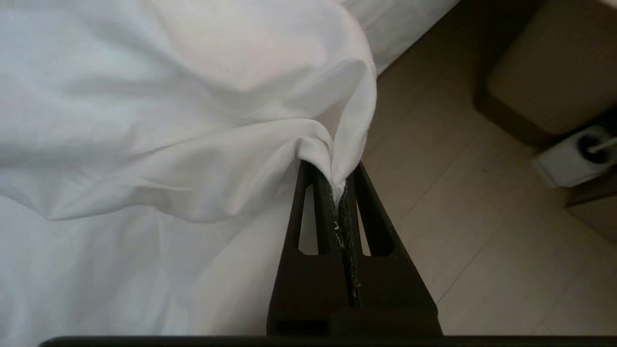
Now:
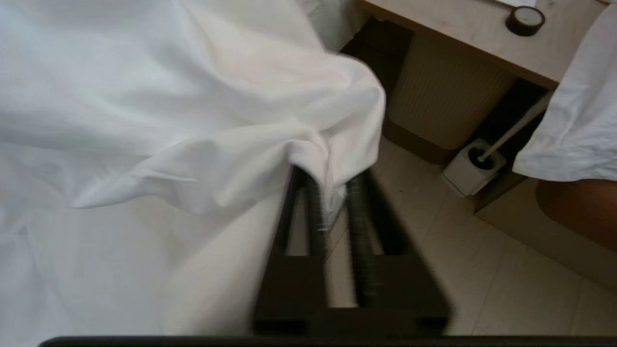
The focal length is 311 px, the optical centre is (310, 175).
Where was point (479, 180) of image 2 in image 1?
[584, 173]
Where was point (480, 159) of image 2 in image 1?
[591, 150]
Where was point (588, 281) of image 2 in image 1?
out of view
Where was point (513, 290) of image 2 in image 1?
[594, 296]
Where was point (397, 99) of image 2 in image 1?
[502, 66]
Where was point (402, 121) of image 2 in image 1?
[499, 91]
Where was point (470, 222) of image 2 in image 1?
[558, 216]
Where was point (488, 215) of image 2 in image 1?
[583, 212]
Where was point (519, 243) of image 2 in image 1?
[614, 248]
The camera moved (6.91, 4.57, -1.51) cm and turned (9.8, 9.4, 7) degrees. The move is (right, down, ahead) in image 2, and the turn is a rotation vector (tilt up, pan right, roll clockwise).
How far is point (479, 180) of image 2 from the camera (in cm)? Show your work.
Match in image 1: (584, 173)
Lens distortion: small
Corrected for the turn = (584, 173) rotated by (-9.8, -9.4, -7) degrees = (506, 197)
Shift in x = 506 - 479 = 27 px
Pixels from centre = 506 - 310 = 196 px
Depth = (focal length · move right - pixels from centre · move ahead) / shift = (311 · 6.91 - 196 · (-1.51)) / 27 = (2149.01 - (-295.96)) / 27 = 2444.97 / 27 = 90.6 cm
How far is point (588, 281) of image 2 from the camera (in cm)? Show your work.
Match in image 1: out of view, so can't triangulate
Estimated depth ≈ 90.2 cm
